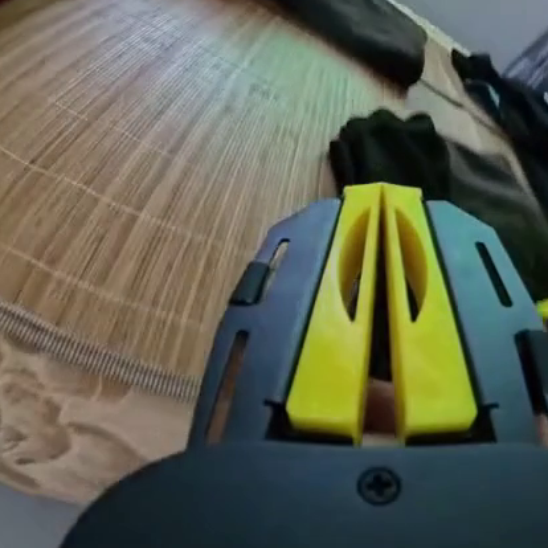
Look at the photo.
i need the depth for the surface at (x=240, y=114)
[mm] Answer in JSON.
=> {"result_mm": 433}
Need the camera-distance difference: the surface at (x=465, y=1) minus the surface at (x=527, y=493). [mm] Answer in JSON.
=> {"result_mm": 1864}
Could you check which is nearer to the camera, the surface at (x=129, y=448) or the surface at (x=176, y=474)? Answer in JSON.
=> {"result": "surface at (x=176, y=474)"}
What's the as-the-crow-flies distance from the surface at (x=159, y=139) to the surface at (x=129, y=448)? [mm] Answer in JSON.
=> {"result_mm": 273}
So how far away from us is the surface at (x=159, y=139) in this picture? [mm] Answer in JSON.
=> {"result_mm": 358}
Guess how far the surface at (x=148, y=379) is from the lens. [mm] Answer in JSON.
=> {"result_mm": 246}
